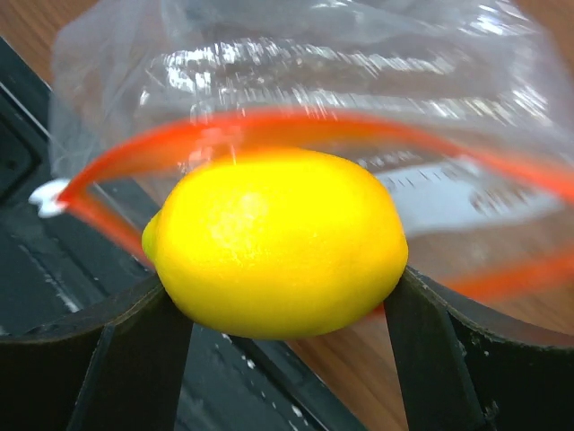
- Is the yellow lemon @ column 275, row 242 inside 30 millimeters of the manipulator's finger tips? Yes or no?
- No
